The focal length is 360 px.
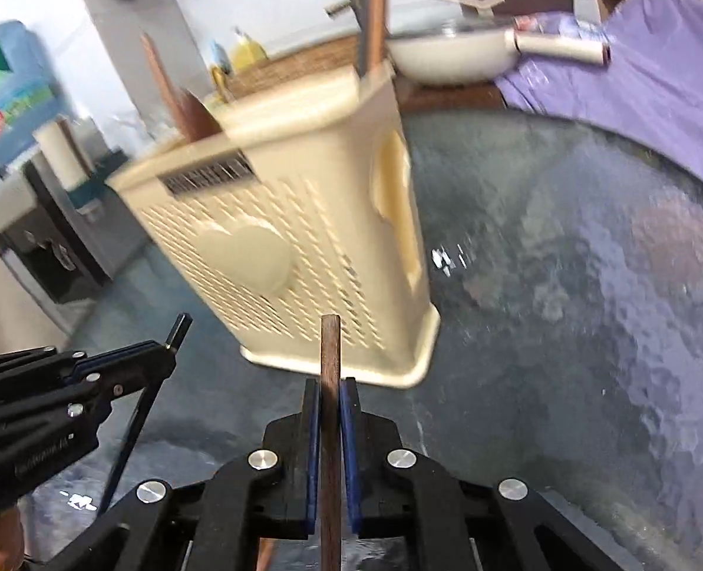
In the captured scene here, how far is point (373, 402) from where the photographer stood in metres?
0.20

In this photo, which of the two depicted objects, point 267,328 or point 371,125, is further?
point 267,328

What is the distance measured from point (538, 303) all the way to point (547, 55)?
56.3 cm

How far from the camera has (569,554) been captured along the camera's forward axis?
4.6cm

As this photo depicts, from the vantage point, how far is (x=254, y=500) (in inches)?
2.60

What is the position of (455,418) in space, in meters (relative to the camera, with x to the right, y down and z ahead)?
(0.056, 0.071, 0.180)

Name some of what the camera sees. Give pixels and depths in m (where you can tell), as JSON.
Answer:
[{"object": "brown wooden chopstick", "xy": [329, 351], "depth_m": 0.124}, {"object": "water cooler bottle", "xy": [4, 86]}, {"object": "cream perforated utensil holder", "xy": [304, 256], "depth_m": 0.148}, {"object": "white pan", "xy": [452, 53], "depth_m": 0.539}]

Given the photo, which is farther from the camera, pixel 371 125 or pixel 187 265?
pixel 187 265

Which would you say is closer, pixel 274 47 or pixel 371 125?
pixel 371 125

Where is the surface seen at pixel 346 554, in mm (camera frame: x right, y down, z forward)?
(0, 130, 140)

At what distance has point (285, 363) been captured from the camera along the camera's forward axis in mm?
234

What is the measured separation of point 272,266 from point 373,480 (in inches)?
4.26

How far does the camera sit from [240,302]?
0.20 metres

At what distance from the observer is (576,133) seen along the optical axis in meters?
0.37

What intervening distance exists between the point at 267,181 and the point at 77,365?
0.427 ft

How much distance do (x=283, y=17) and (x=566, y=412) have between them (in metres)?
1.16

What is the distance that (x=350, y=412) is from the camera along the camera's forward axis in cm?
10.0

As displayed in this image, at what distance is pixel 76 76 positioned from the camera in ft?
2.05
